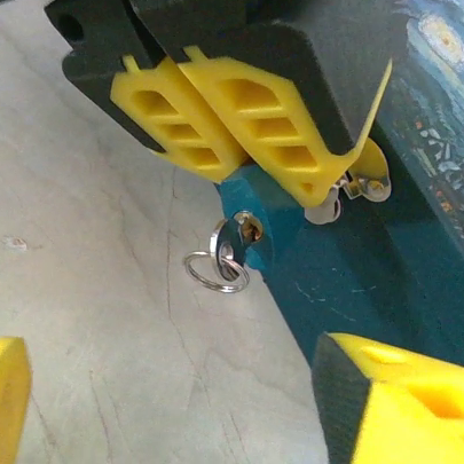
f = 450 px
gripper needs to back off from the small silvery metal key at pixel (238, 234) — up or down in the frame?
down
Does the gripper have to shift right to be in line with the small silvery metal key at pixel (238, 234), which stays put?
yes
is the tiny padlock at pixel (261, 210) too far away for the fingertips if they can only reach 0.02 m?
yes
